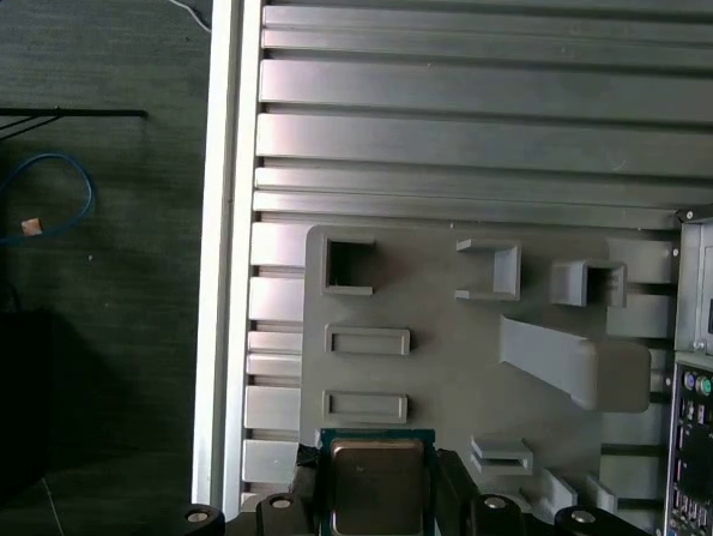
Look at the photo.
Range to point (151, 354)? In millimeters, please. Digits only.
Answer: 1189
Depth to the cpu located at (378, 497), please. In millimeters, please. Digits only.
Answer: 145
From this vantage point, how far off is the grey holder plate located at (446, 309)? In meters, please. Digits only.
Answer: 0.339
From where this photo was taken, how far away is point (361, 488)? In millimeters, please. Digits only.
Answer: 145
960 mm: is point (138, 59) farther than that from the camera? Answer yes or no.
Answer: yes
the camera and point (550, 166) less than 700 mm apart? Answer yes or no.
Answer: yes
